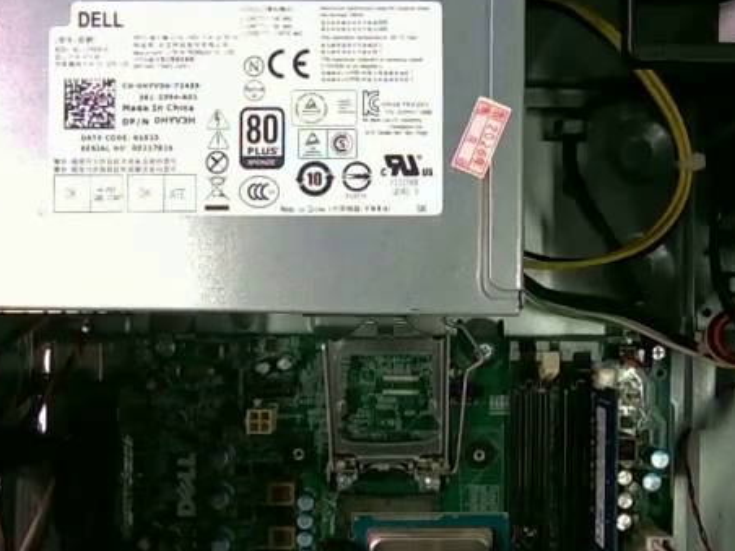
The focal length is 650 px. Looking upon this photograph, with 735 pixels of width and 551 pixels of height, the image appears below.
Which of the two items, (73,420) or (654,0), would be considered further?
(73,420)

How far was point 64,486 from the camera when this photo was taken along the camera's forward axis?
19.8cm

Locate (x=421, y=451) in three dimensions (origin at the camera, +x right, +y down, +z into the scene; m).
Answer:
(0.022, 0.072, 0.260)

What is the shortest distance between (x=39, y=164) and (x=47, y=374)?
131mm

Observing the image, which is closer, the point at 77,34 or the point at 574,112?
the point at 77,34

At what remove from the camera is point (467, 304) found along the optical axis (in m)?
0.126

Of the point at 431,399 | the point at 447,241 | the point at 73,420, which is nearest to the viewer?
the point at 447,241

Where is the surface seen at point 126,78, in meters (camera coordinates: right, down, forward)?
(-0.047, -0.039, 0.130)

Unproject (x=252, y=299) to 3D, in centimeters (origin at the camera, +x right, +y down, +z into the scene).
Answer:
(-2.2, 0.5, 12.7)

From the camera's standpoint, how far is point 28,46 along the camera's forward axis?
131mm

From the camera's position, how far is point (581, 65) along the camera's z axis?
0.834 feet

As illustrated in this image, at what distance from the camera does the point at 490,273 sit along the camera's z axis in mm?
126

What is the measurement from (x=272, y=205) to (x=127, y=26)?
0.149ft

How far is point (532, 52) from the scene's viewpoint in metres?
0.247

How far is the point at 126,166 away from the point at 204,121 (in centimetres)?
1.8

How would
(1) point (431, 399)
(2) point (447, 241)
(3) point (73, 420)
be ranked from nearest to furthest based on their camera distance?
(2) point (447, 241), (3) point (73, 420), (1) point (431, 399)

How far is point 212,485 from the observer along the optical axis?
0.265 meters

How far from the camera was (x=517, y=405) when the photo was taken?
0.258 meters

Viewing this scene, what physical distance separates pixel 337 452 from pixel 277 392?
1.38 inches

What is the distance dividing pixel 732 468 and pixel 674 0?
0.218 meters

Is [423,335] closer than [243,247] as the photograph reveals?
No

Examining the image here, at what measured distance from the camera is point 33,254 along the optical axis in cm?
12.9

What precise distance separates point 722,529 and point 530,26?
0.224 metres
